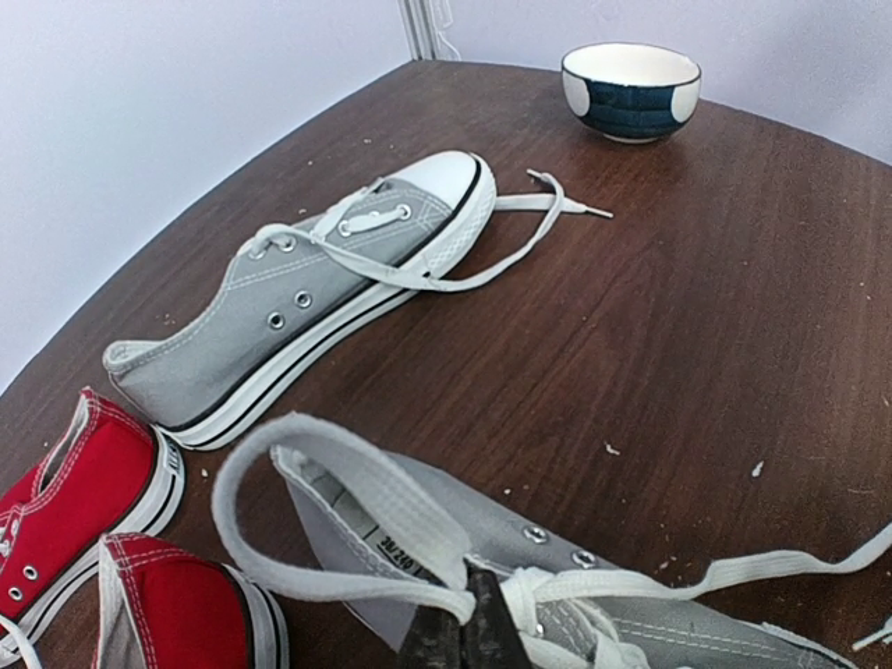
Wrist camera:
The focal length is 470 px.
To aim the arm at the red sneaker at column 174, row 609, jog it 102 mm to the left and 50 mm down.
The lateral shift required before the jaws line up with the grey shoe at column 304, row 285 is 79 mm to the left.
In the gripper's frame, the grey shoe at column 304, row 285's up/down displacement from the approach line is 23 mm up.
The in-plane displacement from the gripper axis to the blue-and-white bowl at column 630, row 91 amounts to 118 mm to the right and 136 mm up.
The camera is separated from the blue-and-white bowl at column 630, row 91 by 282 mm.
